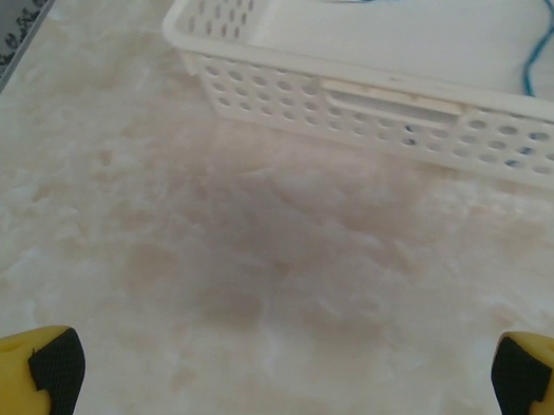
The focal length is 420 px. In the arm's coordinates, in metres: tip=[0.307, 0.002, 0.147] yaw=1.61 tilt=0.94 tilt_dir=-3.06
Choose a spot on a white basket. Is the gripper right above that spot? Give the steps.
White basket: at (284, 57)
Spot straight below the gripper: (299, 388)
Offset right in the picture ≈ -0.004 m
Offset up in the picture ≈ 0.142 m
Picture right, in the arm's axes = (cos(yaw), sin(yaw)) = (cos(1.61), sin(1.61)) = (-0.039, 0.999)
Picture up, in the arm's axes = (-sin(yaw), cos(yaw)) = (-0.999, -0.039)
Move = offset right * picture right + offset up * picture up = -0.004 * (-0.039, 0.999) + 0.142 * (-0.999, -0.039) = (-0.142, -0.010) m
Goal = tip + move = (0.307, 0.002) + (-0.142, -0.010) = (0.165, -0.008) m
Length of the move = sqrt((-0.142)^2 + (-0.010)^2) = 0.142 m
Lined up (within 0.02 m)? 0.142 >= 0.02, so no
